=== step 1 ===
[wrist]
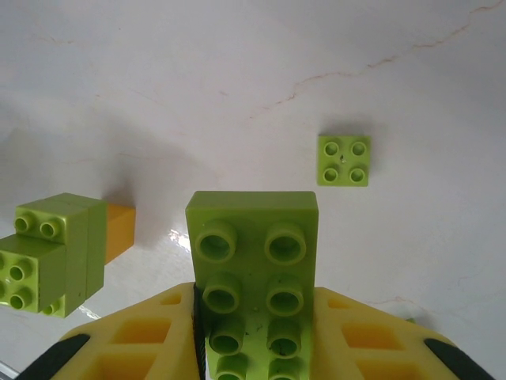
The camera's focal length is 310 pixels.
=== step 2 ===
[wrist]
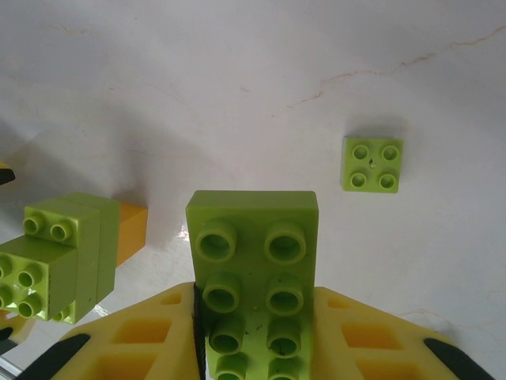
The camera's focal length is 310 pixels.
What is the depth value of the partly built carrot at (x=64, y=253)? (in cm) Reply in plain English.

I'd estimate 15.4 centimetres.

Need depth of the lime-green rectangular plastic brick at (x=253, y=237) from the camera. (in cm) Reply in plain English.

I'd say 7.8 centimetres.

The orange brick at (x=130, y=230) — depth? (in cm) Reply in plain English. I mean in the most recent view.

21.7 centimetres or so.

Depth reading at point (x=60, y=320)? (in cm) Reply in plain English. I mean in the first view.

Approximately 28.0 centimetres.

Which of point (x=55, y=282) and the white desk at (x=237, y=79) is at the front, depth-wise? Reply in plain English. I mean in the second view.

Point (x=55, y=282) is nearer.

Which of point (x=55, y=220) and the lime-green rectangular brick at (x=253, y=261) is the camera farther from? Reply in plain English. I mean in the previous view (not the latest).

I think point (x=55, y=220).

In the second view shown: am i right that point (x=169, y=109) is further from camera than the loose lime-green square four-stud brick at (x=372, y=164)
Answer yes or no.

yes

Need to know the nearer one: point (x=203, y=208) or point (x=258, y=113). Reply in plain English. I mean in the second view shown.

Point (x=203, y=208), by the look of it.

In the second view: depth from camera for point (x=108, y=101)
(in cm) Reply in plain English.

It's about 22.1 centimetres away.

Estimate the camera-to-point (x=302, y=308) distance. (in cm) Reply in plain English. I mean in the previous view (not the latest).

The camera is 8.2 centimetres from point (x=302, y=308).

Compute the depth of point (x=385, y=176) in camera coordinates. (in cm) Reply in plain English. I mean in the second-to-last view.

That's 21.0 centimetres.

